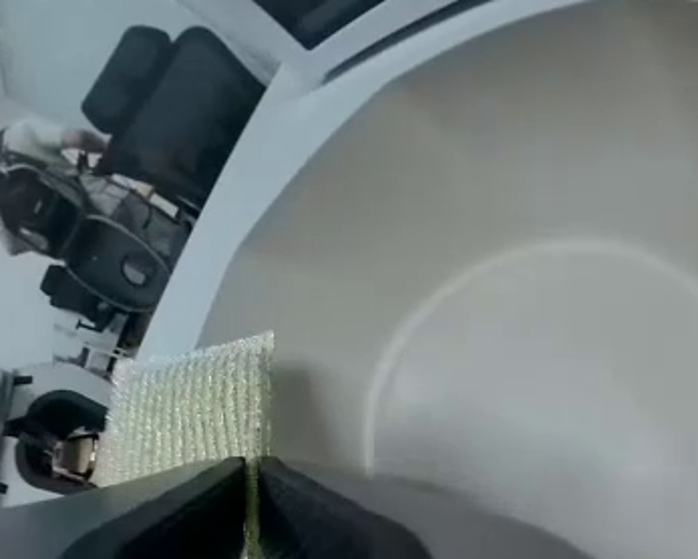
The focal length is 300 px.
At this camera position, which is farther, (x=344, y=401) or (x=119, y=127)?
(x=119, y=127)

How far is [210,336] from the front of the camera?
158 millimetres

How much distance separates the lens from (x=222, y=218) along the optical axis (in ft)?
1.494

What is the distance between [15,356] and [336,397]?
3.689 meters

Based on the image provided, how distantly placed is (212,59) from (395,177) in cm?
89.8

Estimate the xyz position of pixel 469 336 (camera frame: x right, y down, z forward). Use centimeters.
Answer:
(6.3, 2.8, 16.0)

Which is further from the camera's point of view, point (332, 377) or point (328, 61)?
point (328, 61)

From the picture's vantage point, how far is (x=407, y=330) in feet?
0.595

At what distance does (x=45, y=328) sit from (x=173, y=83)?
2.949 meters

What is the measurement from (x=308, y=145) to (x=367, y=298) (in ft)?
0.860

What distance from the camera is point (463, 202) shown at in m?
0.175

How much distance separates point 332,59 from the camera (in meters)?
0.388

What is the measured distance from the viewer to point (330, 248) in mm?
185

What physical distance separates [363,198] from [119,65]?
95.0cm

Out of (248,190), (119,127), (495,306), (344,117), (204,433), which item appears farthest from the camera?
(119,127)

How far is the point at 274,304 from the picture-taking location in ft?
0.570

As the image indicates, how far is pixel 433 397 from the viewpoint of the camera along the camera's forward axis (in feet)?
0.510

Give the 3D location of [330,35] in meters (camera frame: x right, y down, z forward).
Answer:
(-0.004, -0.323, 0.357)

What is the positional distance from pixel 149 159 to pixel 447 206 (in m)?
0.900

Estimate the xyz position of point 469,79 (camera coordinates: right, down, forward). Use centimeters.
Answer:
(6.4, -9.8, 14.3)

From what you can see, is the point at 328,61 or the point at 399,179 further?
the point at 328,61

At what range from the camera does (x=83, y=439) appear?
0.452 feet

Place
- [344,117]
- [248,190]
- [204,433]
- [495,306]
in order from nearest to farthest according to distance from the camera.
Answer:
[204,433] → [495,306] → [344,117] → [248,190]
